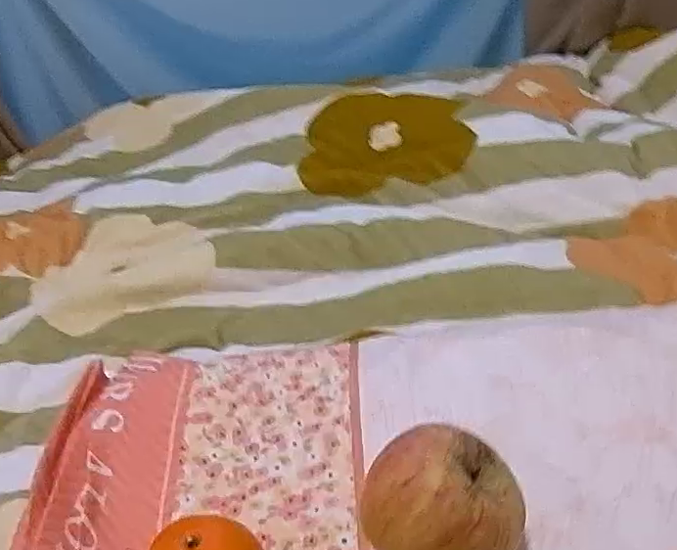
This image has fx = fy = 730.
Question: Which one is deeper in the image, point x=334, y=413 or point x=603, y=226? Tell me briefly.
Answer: Looks like point x=603, y=226.

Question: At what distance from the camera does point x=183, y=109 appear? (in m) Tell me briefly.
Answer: Approximately 1.269 m.

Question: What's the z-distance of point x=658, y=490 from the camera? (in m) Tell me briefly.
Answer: About 0.335 m.

